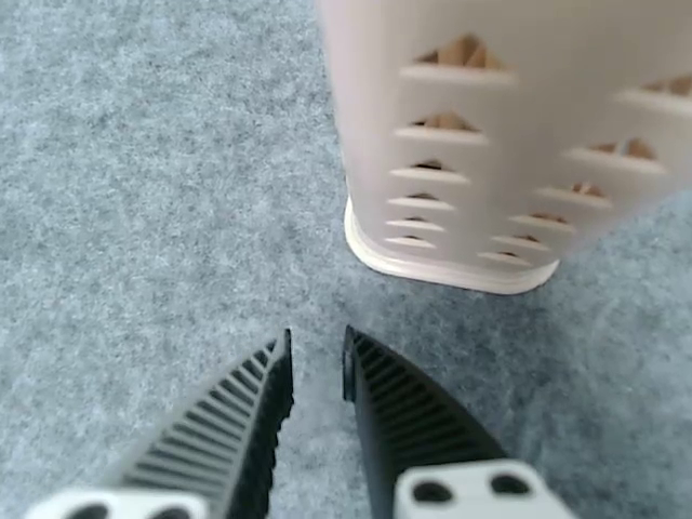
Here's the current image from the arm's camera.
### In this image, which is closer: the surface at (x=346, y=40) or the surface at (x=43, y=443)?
The surface at (x=346, y=40) is closer to the camera.

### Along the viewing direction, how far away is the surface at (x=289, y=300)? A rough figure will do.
The camera is 149 millimetres from the surface at (x=289, y=300).

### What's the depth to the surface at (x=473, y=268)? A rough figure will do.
It's roughly 142 millimetres from the lens.

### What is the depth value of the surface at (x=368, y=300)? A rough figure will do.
148 millimetres.

